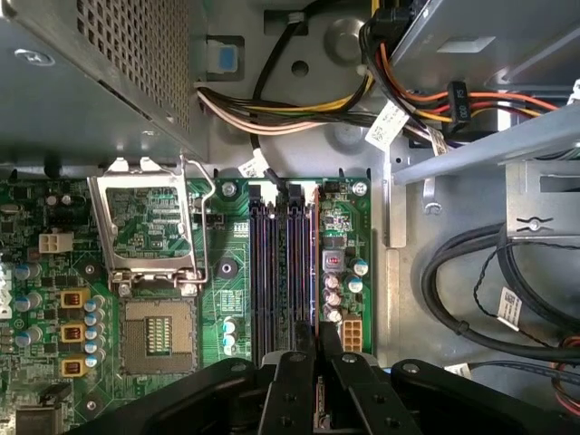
the spot at (436, 273) depth from viewpoint	21.3 centimeters
the spot at (113, 306) depth from viewpoint	19.5 centimeters
the spot at (61, 408) depth from viewpoint	19.5 centimeters
